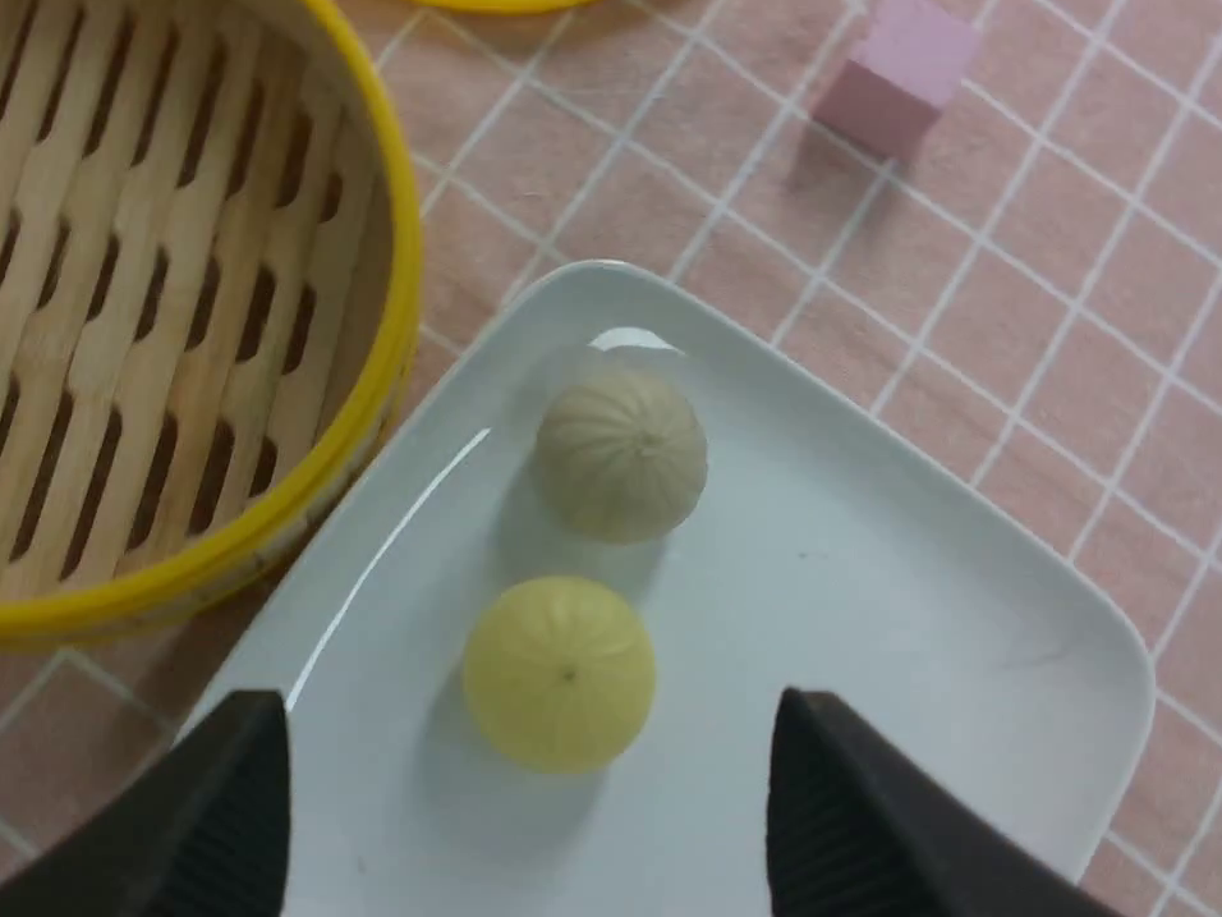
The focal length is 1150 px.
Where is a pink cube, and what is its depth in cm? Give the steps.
Position in the image: (881, 106)
Edge pixels: (854, 48), (946, 104)
Size in pixels = sqrt((946 - 854)^2 + (104 - 48)^2) = 108 px
Real size: about 3.4 cm
Depth = focal length * real size / size in pixels = 1150 * 3.4 / 108 = 36.2 cm
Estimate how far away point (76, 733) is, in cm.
32.8
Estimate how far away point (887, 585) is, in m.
0.367
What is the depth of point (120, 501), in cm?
31.6
